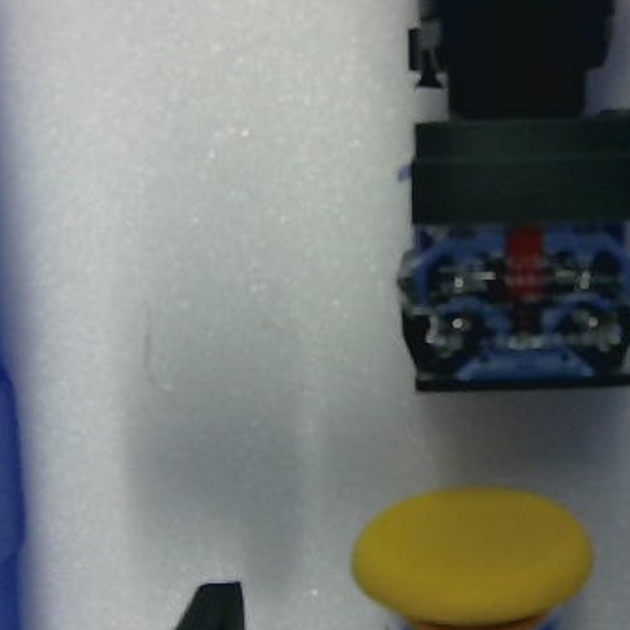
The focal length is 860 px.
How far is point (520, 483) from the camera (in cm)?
15.9
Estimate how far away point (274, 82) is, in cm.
14.8
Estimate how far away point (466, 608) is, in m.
0.13
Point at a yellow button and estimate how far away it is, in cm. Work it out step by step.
Pixel: (463, 558)
Opposite edges: (353, 556), (591, 556)
Apparent size = 591 - 353 = 238 px
Physical size ≈ 3.9 cm
Distance from the camera = focal length · physical size / apparent size = 860 · 3.9 / 238 = 14.1 cm
